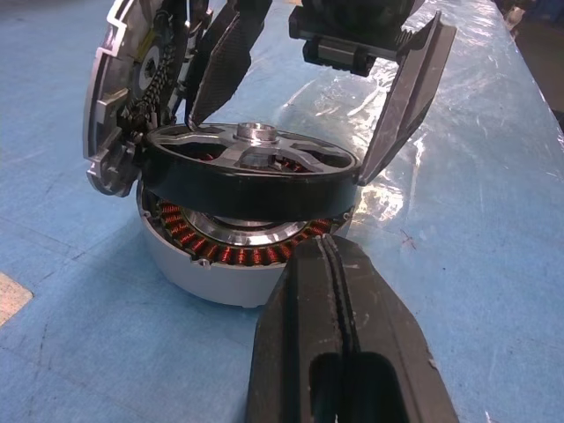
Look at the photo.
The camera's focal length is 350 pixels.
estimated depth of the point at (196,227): 13 cm
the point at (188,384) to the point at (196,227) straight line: 6 cm
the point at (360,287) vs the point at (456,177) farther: the point at (456,177)
